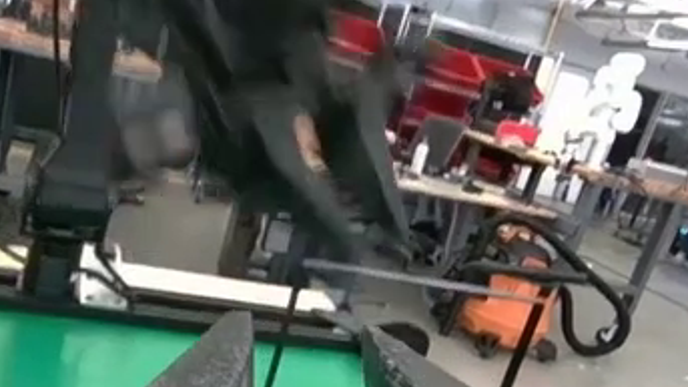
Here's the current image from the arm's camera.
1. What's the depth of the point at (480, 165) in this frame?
roughly 3.973 metres
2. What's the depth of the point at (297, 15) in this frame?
roughly 0.295 metres
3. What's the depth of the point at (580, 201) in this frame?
roughly 3.658 metres
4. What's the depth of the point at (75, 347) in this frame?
roughly 0.560 metres
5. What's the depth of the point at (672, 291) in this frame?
roughly 5.514 metres
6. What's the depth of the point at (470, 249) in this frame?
roughly 3.341 metres
